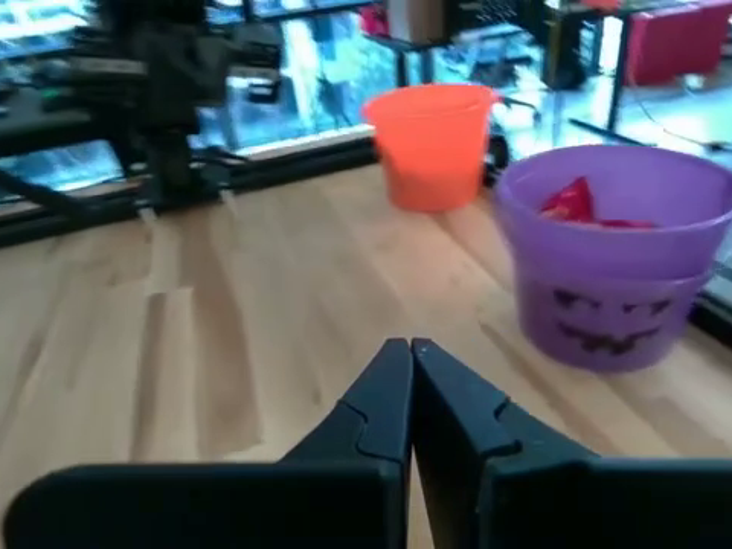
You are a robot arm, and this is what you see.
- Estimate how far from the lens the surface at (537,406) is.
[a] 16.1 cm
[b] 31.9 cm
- b
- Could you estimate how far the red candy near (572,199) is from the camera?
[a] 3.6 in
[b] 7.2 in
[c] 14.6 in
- c
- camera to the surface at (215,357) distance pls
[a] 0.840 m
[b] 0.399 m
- b
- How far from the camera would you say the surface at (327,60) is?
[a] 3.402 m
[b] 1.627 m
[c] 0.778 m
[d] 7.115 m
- a
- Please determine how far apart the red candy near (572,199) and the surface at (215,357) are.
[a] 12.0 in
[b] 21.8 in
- a
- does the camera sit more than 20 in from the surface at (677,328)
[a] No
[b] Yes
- a
